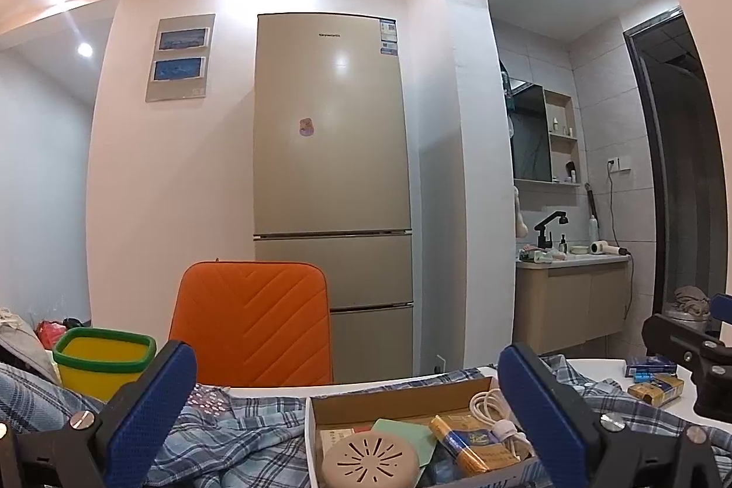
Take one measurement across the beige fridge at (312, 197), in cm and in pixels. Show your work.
Real size ≈ 50.8 cm
Edges: (254, 199), (408, 195)
Size in pixels = √((408 − 254)² + (199 − 195)²) = 154 px
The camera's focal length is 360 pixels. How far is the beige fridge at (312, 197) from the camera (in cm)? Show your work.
Distance = focal length × real size / size in pixels = 360 × 50.8 / 154 = 118.8 cm
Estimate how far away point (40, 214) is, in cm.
224.6
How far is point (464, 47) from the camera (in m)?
1.32
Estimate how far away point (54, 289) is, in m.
2.38
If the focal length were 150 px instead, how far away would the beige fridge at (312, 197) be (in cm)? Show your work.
Distance = focal length × real size / size in pixels = 150 × 50.8 / 154 = 49.5 cm
